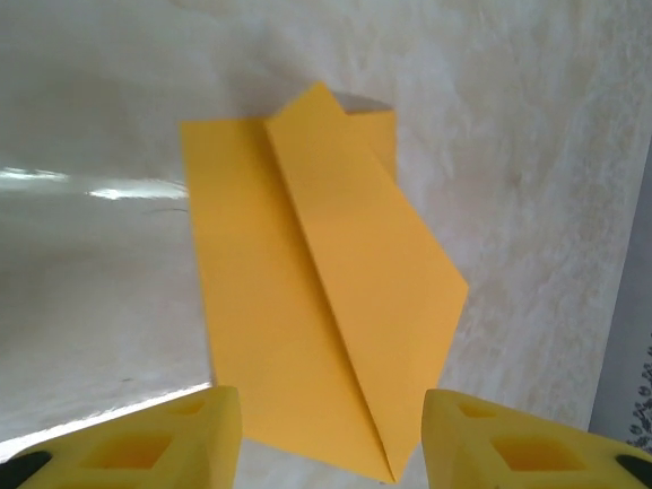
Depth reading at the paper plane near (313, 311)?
17 centimeters
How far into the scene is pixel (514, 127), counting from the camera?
26 centimeters
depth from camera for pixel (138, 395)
12 centimeters
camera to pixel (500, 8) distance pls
23 centimeters
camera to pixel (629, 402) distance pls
62 centimeters
